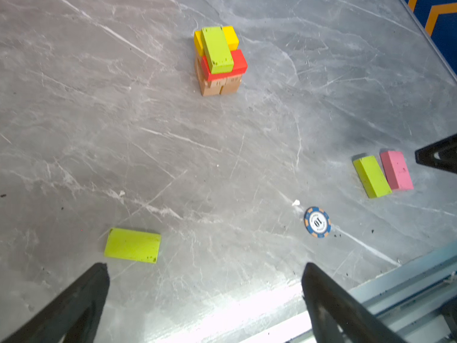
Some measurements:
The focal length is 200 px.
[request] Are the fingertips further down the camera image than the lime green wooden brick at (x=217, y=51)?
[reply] yes
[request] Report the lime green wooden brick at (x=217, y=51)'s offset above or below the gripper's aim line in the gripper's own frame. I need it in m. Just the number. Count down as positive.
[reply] -0.087
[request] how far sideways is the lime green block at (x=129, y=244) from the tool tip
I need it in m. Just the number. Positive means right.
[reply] -0.087
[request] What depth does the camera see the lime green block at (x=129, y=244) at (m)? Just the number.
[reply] 0.237
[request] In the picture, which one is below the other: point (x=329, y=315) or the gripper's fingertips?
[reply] point (x=329, y=315)
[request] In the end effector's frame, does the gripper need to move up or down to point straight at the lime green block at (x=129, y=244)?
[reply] down
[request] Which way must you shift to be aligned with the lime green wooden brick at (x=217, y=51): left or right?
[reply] right
